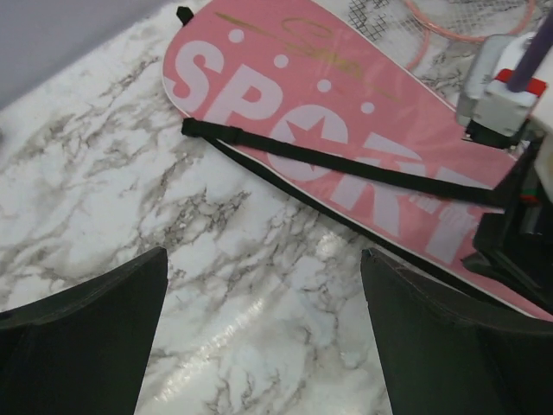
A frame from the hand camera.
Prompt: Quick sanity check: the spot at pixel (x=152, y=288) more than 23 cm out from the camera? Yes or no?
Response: no

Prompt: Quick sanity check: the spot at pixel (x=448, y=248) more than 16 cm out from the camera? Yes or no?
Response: yes

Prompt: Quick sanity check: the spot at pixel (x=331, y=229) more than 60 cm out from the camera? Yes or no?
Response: no

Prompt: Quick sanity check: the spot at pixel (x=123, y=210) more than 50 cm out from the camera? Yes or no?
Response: no

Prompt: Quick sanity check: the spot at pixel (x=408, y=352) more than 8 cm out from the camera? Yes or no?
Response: yes

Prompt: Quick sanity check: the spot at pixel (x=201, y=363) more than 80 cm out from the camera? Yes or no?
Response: no

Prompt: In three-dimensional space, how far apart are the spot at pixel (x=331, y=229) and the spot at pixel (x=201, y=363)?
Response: 21.0 cm

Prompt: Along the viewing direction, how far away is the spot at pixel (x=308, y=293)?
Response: 38.5 cm

